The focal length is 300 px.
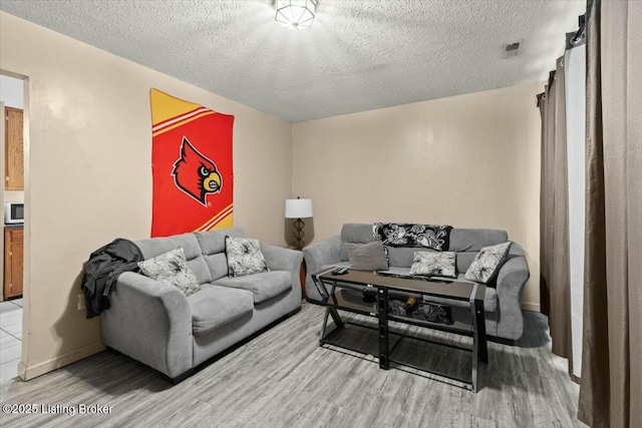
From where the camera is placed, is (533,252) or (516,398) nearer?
(516,398)

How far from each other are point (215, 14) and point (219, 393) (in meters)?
2.63

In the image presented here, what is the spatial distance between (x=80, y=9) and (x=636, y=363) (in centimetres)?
355

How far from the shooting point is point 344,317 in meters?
3.35

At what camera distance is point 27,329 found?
7.42 feet

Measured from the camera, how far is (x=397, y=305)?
264cm

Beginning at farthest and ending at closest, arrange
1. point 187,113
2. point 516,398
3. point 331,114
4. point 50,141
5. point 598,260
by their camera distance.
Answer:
point 331,114
point 187,113
point 50,141
point 516,398
point 598,260

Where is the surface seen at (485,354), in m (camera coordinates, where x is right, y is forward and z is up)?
(1.31, 2.43, -1.12)

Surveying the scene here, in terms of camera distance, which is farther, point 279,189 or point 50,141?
point 279,189

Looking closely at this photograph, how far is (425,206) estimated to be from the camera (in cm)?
408

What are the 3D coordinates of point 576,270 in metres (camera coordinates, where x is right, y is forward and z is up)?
(1.72, 2.04, -0.38)

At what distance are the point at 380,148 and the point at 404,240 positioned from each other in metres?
1.37

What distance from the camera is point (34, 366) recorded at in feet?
7.39

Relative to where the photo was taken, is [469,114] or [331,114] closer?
[469,114]

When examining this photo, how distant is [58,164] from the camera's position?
240 cm

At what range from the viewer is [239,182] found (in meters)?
4.05

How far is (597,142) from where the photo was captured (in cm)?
143

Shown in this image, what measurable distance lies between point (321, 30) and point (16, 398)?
3349mm

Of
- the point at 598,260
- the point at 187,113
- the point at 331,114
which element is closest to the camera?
the point at 598,260

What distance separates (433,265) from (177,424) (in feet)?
8.87

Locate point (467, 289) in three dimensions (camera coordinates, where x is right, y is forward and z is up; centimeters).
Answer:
(115, 239, -59)

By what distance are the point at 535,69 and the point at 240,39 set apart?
114 inches

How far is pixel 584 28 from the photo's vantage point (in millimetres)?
1898
